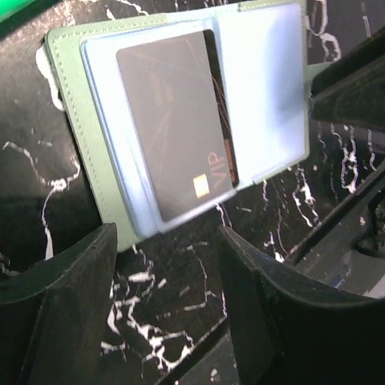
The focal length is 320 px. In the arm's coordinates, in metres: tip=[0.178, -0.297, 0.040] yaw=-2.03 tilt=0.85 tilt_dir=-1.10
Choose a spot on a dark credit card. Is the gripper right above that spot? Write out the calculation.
Dark credit card: pixel (172, 127)
Where the gripper would land: (147, 224)
Error right in the picture ≈ 0.012 m
Error up in the picture ≈ 0.048 m
Picture right, in the arm's axes = (cos(yaw), sin(yaw)) = (cos(-2.03), sin(-2.03)) = (-0.443, -0.896)
Picture up, in the arm's axes = (-sin(yaw), cos(yaw)) = (0.896, -0.443)
Move = error right × picture right + error up × picture up = 0.012 × (-0.443, -0.896) + 0.048 × (0.896, -0.443) = (0.038, -0.032) m
Target = tip + move = (0.178, -0.297) + (0.038, -0.032) = (0.216, -0.329) m
Length of the move = √(0.038² + (-0.032)²) = 0.050 m
Lined up (within 0.02 m)? 0.050 ≥ 0.02, so no
